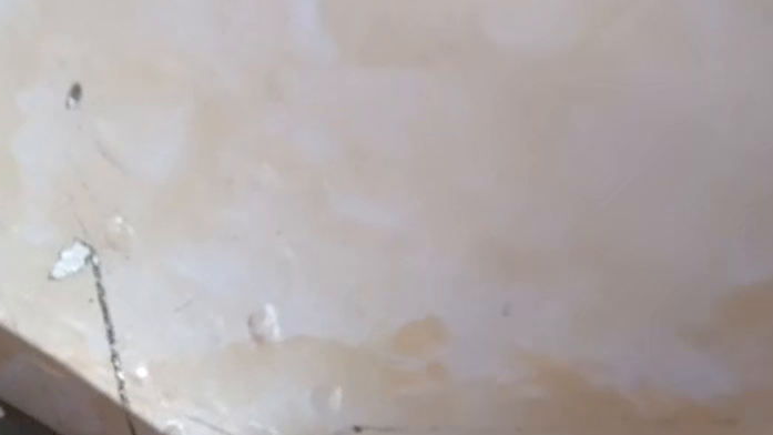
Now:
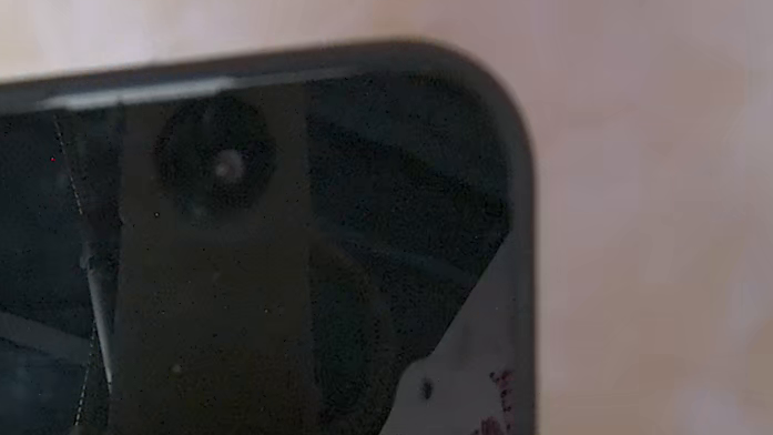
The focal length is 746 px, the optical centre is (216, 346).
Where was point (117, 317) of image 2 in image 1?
moved
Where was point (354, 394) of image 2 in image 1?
moved
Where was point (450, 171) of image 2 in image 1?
moved
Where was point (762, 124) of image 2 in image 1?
out of view
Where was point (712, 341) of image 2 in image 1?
out of view
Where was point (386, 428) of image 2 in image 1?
moved
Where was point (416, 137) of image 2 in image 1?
moved
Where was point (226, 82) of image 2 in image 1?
moved
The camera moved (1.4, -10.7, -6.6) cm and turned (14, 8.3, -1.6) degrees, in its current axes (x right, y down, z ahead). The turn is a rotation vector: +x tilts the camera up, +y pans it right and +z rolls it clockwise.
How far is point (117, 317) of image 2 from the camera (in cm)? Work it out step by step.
Same point in image 1: it moved, so can't triangulate
Depth ≈ 7.3 cm
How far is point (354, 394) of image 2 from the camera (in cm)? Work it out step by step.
Same point in image 1: it moved, so can't triangulate
Depth ≈ 7.3 cm
